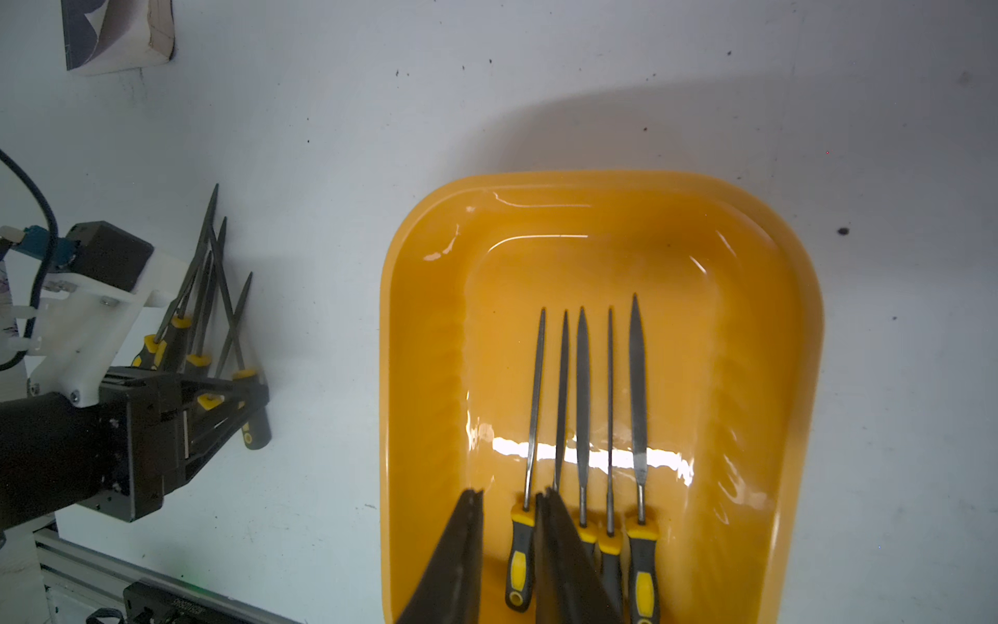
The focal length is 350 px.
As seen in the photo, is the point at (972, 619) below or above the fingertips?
below
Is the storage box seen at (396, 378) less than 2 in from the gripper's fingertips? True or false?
false
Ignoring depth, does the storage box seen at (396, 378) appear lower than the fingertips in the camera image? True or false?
false
